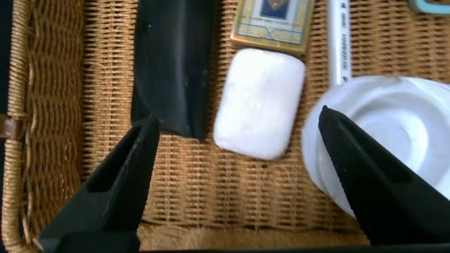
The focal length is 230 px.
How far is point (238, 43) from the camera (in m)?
0.193
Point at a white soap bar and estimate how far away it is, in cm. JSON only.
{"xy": [255, 119], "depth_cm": 18.4}
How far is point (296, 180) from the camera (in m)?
0.196
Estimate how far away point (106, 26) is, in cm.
22.3
